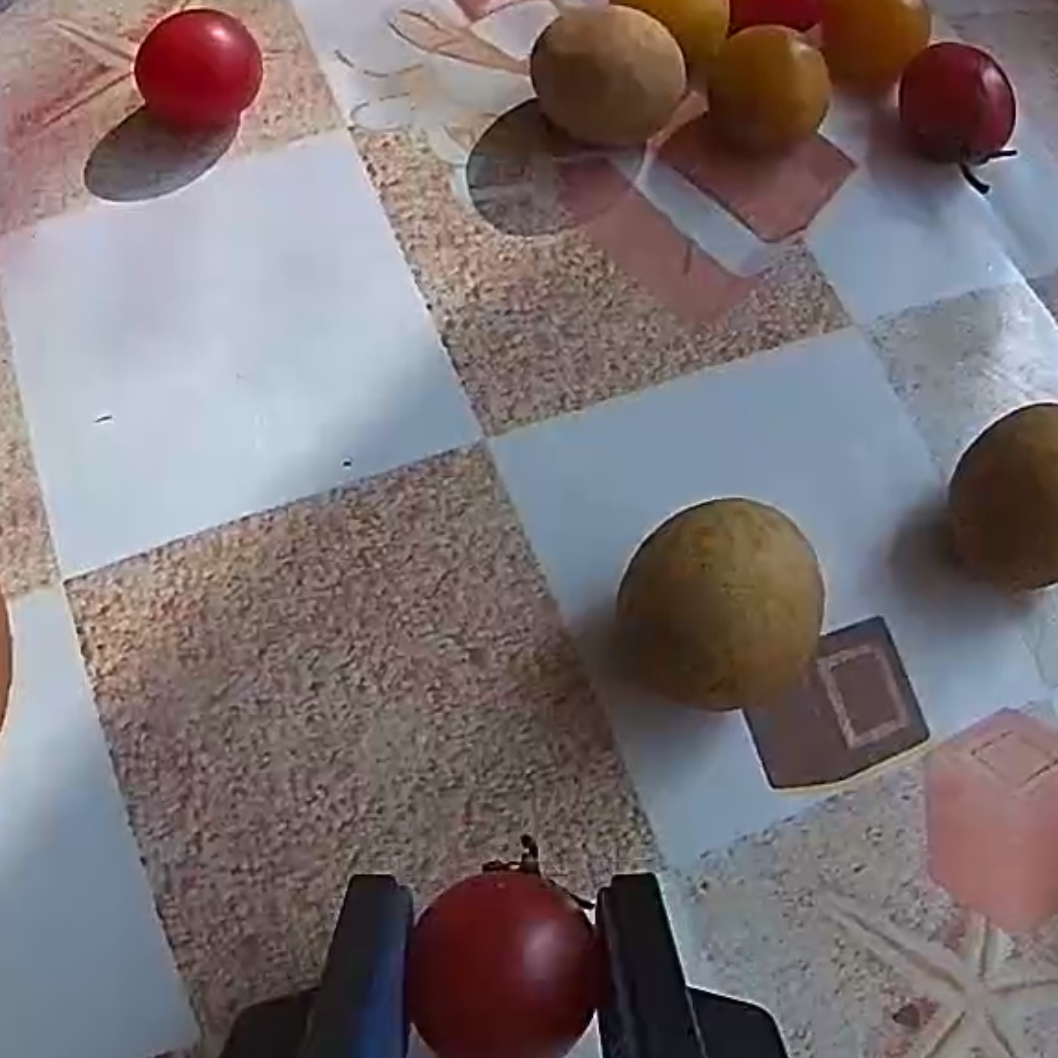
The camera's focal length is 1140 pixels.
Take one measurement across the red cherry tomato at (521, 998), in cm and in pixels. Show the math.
Real span ≈ 2.2 cm
Edge pixels: (445, 891), (564, 1057)
Span in pixels = √((564 − 445)² + (1057 − 891)²) = 204 px
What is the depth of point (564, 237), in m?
0.175
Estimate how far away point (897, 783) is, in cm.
14.9
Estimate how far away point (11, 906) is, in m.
0.137
